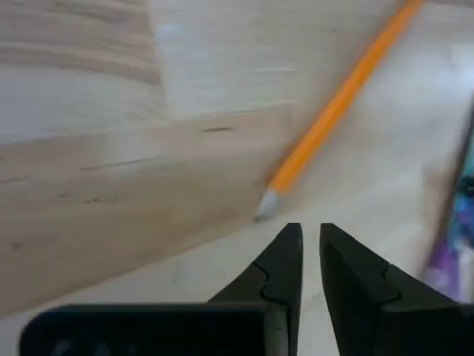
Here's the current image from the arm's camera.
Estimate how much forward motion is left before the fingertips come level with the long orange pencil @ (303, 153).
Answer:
The long orange pencil @ (303, 153) is 3.0 centimeters ahead.
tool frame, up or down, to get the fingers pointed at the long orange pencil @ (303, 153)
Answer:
In the tool frame, the vertical direction toward the long orange pencil @ (303, 153) is up.
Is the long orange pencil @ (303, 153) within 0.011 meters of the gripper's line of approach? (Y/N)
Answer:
N
